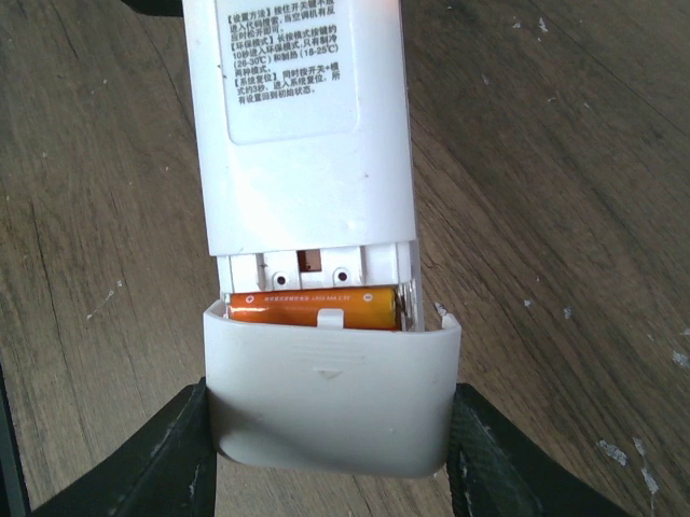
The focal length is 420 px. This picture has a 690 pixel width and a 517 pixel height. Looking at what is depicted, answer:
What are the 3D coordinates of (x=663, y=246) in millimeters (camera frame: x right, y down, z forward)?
(200, -8, 259)

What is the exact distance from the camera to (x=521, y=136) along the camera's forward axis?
296 millimetres

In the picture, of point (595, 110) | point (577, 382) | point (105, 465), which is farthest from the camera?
point (595, 110)

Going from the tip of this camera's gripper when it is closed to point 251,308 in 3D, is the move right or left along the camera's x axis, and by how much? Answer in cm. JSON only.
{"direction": "left", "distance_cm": 2.4}

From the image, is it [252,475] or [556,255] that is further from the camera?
[556,255]

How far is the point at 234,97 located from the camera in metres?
0.099

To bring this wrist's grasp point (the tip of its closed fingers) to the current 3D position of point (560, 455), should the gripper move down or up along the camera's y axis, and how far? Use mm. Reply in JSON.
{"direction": "down", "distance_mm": 73}

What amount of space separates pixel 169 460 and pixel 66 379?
10.04 inches

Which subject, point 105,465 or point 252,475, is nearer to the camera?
point 105,465

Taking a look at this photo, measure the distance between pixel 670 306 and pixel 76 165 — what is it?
1.395 ft

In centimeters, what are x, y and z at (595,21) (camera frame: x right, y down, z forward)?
(19.7, -18.6, 32.5)

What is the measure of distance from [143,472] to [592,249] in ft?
0.913

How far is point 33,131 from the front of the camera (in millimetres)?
345

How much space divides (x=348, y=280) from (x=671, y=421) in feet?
0.766

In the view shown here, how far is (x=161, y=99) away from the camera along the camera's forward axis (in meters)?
0.342

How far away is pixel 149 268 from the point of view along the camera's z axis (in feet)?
0.953

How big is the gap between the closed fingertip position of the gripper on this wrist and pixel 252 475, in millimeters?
177

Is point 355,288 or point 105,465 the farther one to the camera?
point 355,288

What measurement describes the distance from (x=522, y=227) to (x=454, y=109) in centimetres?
10.3

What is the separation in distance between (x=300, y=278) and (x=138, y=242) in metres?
0.239

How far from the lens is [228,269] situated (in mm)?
104

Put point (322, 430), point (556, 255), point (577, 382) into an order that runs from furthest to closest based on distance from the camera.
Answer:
point (556, 255), point (577, 382), point (322, 430)

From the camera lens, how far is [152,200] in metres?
0.309

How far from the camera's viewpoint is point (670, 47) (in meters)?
0.310

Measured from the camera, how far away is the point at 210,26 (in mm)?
98

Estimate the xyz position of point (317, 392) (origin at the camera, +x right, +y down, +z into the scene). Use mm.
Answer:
(-5, 27, 84)

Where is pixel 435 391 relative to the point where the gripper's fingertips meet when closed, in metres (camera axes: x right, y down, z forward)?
(0.017, -0.008, -0.011)
